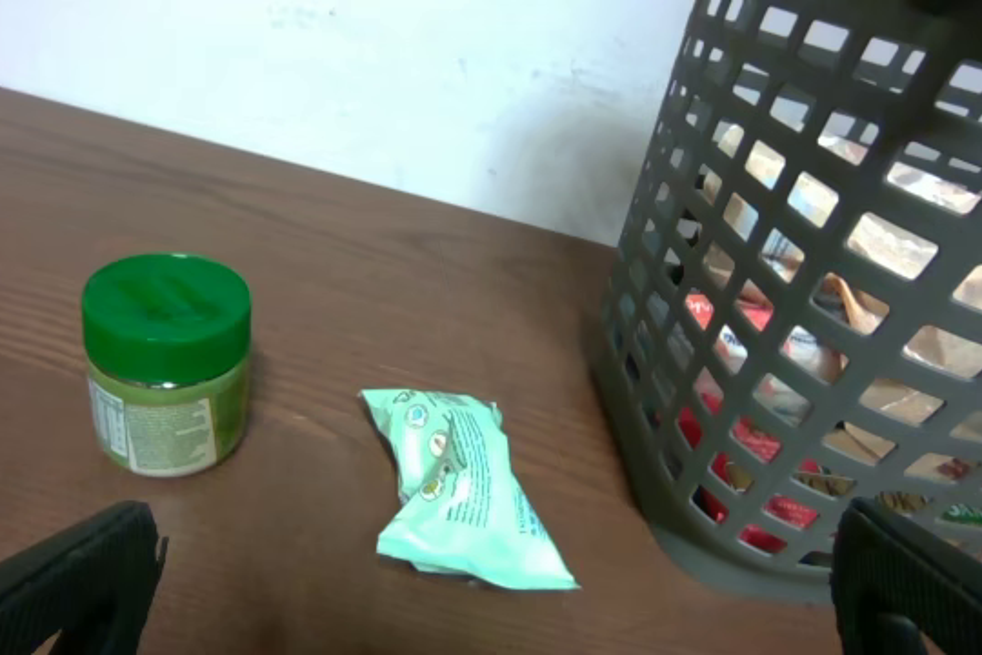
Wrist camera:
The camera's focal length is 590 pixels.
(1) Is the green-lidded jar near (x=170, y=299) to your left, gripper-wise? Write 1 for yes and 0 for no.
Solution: 1
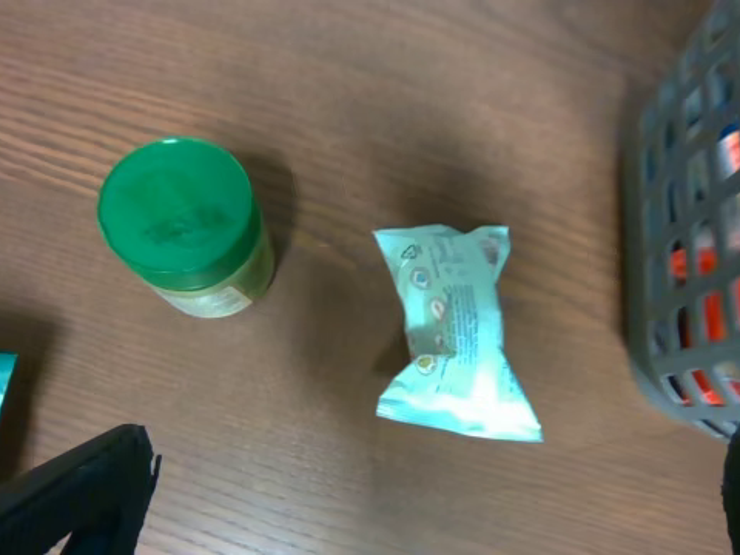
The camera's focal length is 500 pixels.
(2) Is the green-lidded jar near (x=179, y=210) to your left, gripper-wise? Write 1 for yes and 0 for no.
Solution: 1
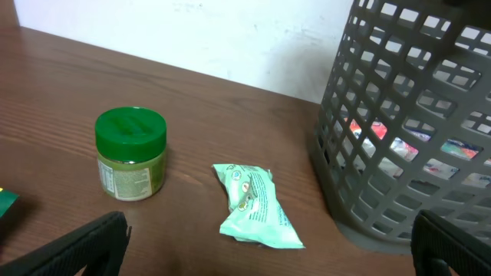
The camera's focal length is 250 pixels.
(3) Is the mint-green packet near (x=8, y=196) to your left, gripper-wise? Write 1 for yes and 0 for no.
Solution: 1
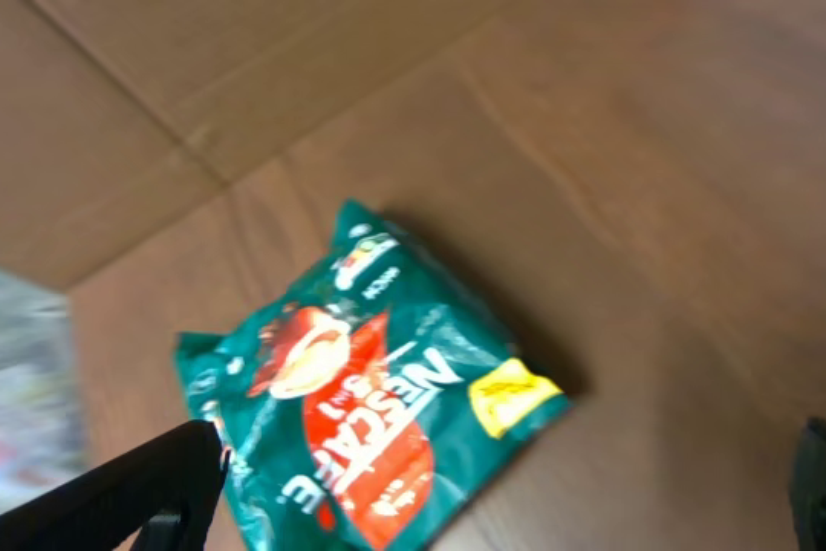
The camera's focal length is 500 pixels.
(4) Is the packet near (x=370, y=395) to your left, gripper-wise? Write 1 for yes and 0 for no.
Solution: 1
